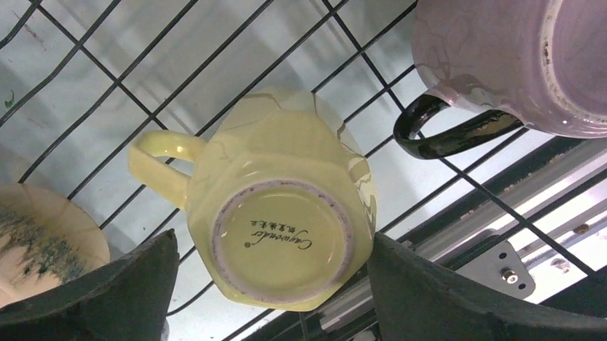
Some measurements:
Relative to the tan glazed mug at 3,242, which way, left or right in the camera view, is the gripper's sideways misalignment? Return JSON.
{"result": "right"}
If a flashlight at the black handle were aimed straight at the tan glazed mug at 3,242, which way across the photo would its beam point, right or left? Return JSON.
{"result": "left"}
When the black handle is pulled away from the pale yellow-green faceted ceramic mug at 282,209, which side of the black handle goes last, left or right? Return JSON.
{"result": "left"}
